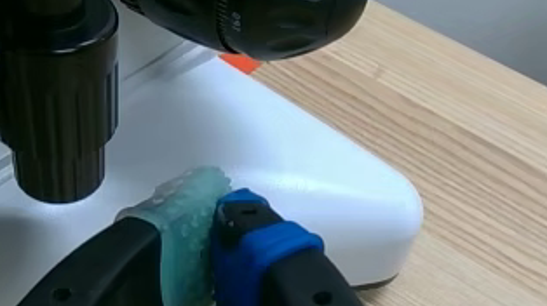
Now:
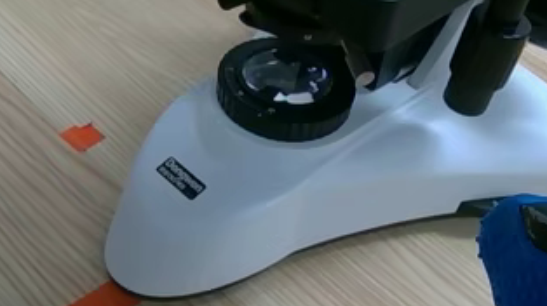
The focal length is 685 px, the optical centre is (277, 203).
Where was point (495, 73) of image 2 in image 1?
[74, 122]
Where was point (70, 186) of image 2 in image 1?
out of view
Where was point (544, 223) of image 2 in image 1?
on the gripper
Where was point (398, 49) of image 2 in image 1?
out of view
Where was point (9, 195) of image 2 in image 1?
out of view
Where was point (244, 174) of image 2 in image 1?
out of view
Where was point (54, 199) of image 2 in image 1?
out of view
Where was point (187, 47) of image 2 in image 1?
out of view
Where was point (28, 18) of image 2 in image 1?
out of view
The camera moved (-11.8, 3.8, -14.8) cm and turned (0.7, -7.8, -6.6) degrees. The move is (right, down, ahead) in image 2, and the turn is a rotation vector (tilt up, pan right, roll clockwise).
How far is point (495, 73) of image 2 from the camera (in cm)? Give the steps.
In image 1: (74, 122)
Lens distortion: small
Corrected for the turn = (74, 122) rotated by (-0.7, 7.8, 6.6) degrees = (182, 116)
Parallax in x = 182 - 495 = -313 px
Pixels from centre = 182 - 277 = -95 px
Depth = (focal length × move right - pixels from centre × move ahead) / parallax = (685 × (-11.8) - (-95) × (-14.8)) / (-313) = (-8083 - 1406) / (-313) = -9489 / (-313) = 30.3 cm
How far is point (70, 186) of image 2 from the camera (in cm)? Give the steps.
In image 1: out of view, so can't triangulate
Depth ≈ 36.0 cm
